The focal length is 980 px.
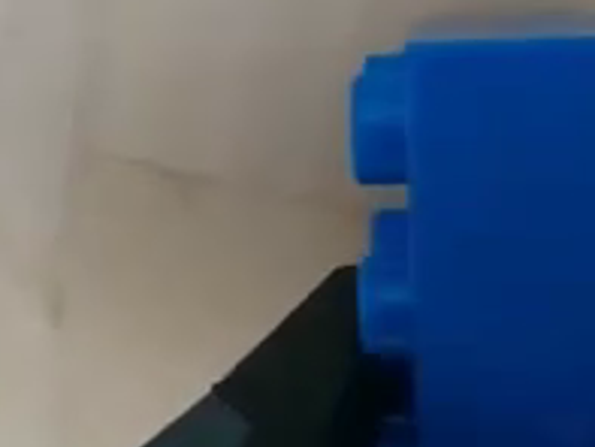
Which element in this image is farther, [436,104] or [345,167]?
[345,167]

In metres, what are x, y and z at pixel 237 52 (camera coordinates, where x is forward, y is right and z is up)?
(0.102, -0.006, 0.018)

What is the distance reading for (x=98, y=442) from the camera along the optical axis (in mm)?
117

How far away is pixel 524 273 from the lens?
7.4 cm

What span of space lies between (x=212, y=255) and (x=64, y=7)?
30 mm

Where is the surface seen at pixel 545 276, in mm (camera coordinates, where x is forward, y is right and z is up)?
(73, 19, -4)

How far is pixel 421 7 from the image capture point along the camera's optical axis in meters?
0.097

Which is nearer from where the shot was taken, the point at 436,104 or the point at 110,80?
the point at 436,104

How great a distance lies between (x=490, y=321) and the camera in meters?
0.075

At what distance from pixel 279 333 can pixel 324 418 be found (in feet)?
0.057

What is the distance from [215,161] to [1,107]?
24mm

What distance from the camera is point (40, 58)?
0.106m

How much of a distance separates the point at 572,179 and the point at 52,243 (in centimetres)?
6.2

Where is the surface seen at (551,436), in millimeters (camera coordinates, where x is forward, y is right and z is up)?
(76, 20, -17)

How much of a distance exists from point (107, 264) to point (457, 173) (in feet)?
0.167

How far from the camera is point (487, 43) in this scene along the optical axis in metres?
0.071

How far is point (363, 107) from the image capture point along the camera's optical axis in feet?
0.259

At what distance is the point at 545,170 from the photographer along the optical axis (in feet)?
0.235

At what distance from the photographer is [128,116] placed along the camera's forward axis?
0.347 ft

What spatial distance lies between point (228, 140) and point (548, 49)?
0.141 feet
